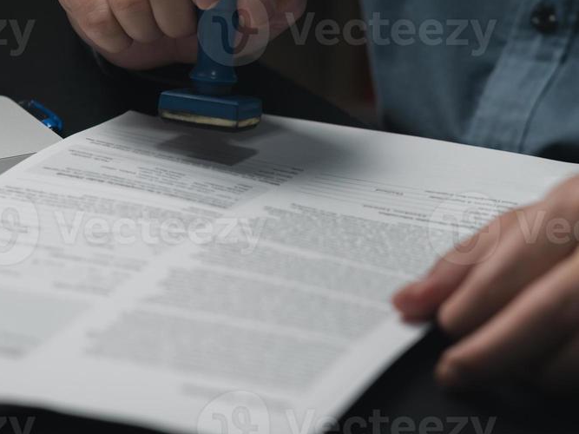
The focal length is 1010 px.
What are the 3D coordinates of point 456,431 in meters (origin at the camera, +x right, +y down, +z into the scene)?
(0.07, 0.09, 0.43)

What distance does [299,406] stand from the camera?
0.41 m

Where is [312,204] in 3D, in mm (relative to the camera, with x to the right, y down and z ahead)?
(13, -7, 582)

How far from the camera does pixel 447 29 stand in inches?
37.9

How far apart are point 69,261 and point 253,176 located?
156 mm

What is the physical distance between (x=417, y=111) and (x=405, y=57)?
5 centimetres

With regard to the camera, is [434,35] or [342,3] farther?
[342,3]

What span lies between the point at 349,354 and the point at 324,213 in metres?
0.14

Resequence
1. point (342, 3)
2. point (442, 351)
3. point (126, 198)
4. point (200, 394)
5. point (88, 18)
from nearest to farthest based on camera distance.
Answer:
point (200, 394)
point (442, 351)
point (126, 198)
point (88, 18)
point (342, 3)

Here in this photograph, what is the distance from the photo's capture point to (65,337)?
0.44m

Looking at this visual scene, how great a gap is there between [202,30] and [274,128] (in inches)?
3.3

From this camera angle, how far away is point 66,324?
45 centimetres

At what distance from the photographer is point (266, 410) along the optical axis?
1.33 ft

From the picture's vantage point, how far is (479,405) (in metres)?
0.44

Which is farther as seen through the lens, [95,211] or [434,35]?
[434,35]

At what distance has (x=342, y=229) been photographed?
0.55m

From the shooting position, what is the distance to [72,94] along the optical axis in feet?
2.62

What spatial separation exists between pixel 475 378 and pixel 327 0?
202 cm

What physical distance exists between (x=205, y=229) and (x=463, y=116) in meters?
0.47

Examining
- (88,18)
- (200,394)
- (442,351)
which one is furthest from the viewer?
(88,18)

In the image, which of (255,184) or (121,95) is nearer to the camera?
(255,184)

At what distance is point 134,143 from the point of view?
0.66 m

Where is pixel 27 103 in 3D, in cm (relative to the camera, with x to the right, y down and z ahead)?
(-19, -8, 75)
